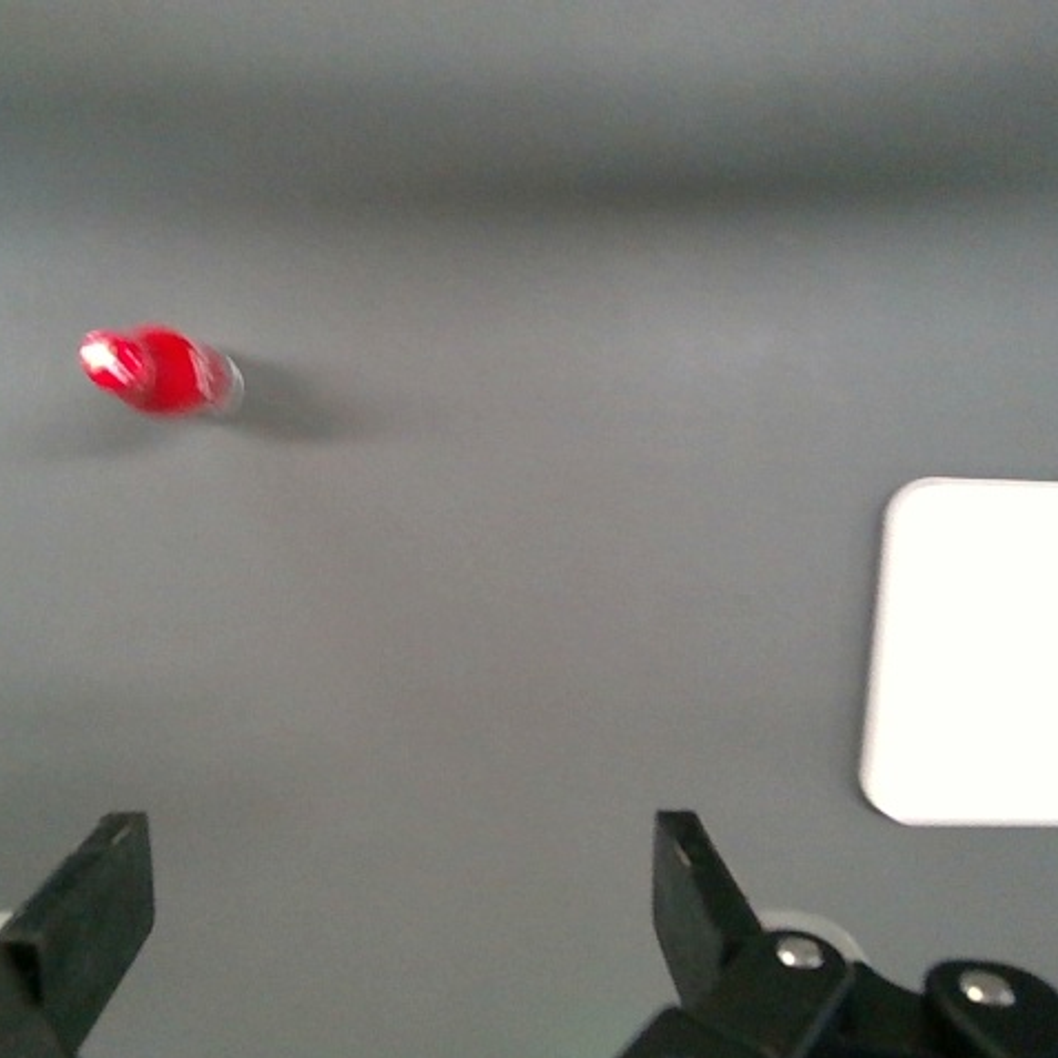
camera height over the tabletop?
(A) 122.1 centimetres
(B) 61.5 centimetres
(B) 61.5 centimetres

